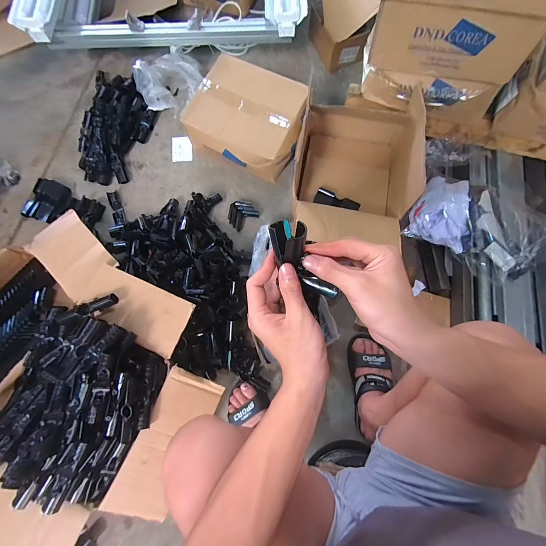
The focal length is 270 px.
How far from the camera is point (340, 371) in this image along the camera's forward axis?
29.14 inches

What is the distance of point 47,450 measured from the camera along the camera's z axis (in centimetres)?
49.4

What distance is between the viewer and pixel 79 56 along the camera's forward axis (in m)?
1.002

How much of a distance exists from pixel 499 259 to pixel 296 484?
2.278 ft

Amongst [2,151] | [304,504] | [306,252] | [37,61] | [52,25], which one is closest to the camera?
[306,252]

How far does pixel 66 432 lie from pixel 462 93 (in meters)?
1.123

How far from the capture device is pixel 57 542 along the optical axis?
52.3cm

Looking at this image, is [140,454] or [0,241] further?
[0,241]

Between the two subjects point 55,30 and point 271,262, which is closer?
point 271,262

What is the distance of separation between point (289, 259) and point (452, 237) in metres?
0.623

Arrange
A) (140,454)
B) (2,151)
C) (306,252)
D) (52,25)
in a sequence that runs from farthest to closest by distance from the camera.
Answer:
(2,151)
(52,25)
(140,454)
(306,252)

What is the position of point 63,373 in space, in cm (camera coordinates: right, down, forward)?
(-42.6, 20.4, 54.9)

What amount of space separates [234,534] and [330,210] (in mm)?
623

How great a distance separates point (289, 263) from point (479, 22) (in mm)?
630

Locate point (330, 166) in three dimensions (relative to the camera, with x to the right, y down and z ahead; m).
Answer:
(0.177, -0.327, 0.826)

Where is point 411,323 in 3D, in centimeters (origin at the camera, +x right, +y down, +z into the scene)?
(12.8, 4.7, 25.0)

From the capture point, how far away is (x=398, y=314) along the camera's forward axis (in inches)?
9.94

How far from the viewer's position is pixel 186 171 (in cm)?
88.8

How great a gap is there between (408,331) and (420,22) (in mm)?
645

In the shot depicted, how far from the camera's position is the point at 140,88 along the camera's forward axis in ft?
2.863

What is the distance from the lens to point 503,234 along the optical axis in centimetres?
69.0

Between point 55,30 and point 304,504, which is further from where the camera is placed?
point 55,30

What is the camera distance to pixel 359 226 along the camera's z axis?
0.680 metres
